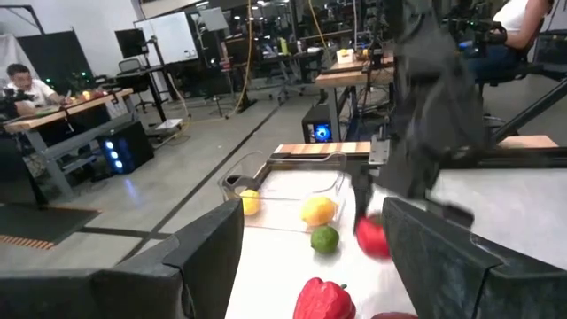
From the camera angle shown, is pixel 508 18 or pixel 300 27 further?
pixel 300 27

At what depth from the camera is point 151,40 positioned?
363.1cm

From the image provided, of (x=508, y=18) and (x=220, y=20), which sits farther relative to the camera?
(x=220, y=20)

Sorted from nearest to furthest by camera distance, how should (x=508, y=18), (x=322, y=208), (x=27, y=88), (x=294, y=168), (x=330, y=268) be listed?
(x=330, y=268) → (x=322, y=208) → (x=294, y=168) → (x=508, y=18) → (x=27, y=88)

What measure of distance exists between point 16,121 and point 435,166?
3438 millimetres

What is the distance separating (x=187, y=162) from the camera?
3.23 meters

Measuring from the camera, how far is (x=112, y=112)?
11.358 feet

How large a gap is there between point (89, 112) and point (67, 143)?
47.7cm

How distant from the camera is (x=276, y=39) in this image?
4.21m

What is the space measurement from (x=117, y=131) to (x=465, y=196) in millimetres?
3346

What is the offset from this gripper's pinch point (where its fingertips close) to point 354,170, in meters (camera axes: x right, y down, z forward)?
(0.089, -0.007, 0.307)

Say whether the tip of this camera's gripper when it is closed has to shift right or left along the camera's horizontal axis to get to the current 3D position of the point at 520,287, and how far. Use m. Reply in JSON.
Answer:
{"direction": "right", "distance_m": 0.032}

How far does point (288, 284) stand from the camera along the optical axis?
1.549ft

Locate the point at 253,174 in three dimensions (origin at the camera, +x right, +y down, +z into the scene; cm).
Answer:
(-9.4, 3.4, 82.6)

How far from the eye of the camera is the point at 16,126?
248.4 centimetres

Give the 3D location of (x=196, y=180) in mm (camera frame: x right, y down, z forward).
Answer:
(-879, 177, 2794)

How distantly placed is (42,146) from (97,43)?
2293 mm

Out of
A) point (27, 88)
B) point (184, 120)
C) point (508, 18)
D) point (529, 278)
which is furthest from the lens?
point (184, 120)

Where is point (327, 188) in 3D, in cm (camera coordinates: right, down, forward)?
(10.1, 6.5, 71.1)

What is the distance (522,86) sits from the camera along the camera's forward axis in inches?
136.45

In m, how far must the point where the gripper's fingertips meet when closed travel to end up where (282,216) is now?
0.54

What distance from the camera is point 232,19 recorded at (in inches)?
175.35

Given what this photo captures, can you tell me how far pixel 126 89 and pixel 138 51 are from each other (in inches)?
22.17

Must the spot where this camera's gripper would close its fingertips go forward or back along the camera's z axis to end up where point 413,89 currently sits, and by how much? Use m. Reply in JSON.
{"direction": "forward", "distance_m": 0.252}

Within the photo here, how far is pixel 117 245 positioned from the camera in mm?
2058

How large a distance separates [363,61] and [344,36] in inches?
80.16
